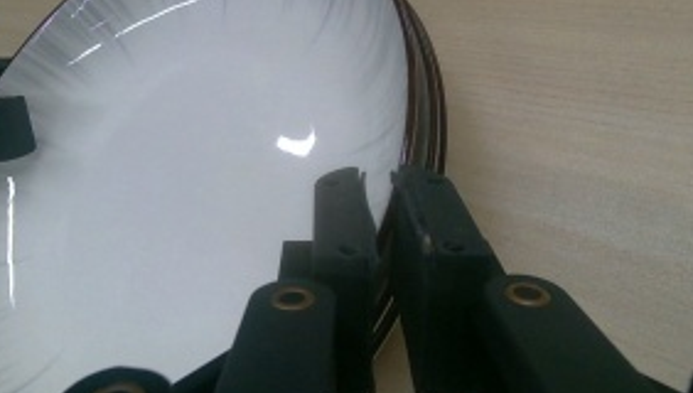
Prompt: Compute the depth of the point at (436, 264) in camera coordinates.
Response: 3.0 inches

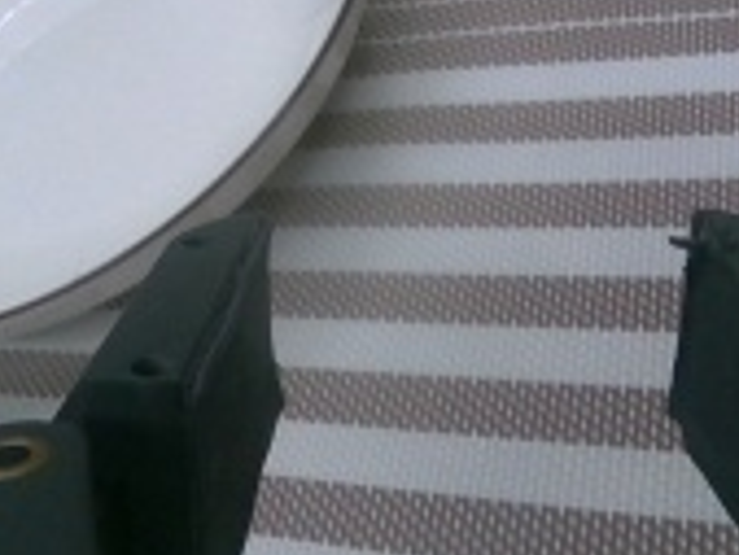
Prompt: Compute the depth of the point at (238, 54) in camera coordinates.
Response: 9.9 inches

